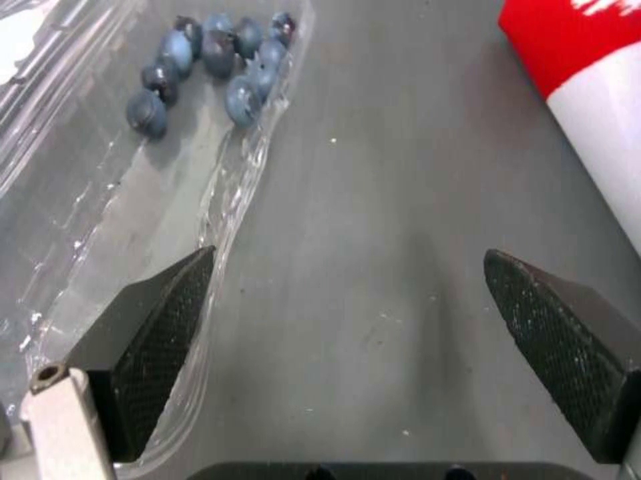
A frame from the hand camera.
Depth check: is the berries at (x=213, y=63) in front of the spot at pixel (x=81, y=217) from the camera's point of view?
No.
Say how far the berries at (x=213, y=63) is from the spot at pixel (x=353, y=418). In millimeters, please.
Around 165 millimeters.
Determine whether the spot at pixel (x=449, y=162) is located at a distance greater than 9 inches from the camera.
No.
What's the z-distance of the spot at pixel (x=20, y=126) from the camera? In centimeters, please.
Around 18.2 centimeters.
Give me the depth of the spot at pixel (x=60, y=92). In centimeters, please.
Around 19.4 centimeters.
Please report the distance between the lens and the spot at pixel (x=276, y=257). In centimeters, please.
Around 15.0 centimeters.
